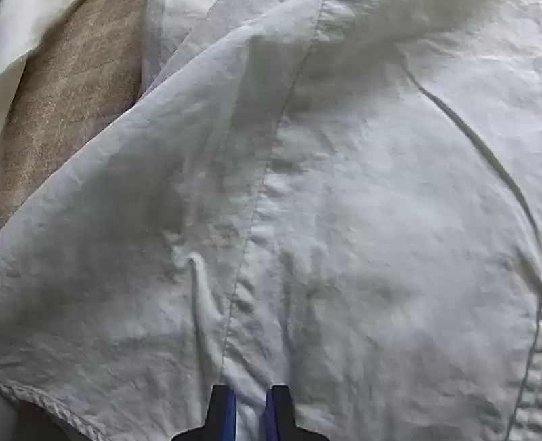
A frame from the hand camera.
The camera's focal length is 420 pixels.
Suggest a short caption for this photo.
Gripper over wrinkled pale cloth

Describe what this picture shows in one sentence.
Two dark gripper fingers point at a creased, light-coloured garment with stitched seams, with a brown fabric surface showing at the upper left.

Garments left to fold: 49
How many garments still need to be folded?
There are 49 garments left to fold.

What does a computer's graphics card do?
It produces the images that a computer shows on its screen.

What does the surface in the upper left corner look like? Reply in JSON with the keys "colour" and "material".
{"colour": "brown", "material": "woven fabric"}

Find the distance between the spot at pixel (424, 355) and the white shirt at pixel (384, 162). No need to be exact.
6 cm.

